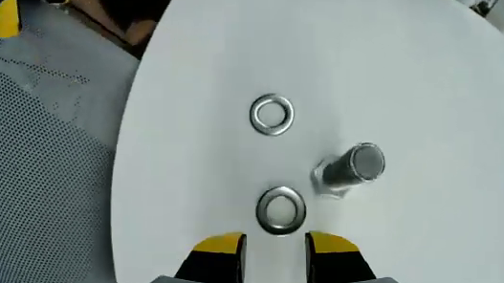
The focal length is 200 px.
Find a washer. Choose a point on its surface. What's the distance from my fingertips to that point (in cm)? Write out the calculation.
Where the fingertips would meet: at (285, 226), depth ≈ 12.8 cm
Washer: at (278, 229), depth ≈ 13.7 cm
Ahead = object depth - fingertip depth = 13.7 - 12.8 = 0.9 cm
Right of the fingertips ≈ -0.4 cm
Down from the fingertips ≈ 0.7 cm
Distance = √(ahead² + right² + down²) = √(0.9² + (-0.4)² + 0.7²) = 1.2 cm
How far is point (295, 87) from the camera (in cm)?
16.9
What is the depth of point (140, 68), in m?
0.19
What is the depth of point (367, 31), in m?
0.19
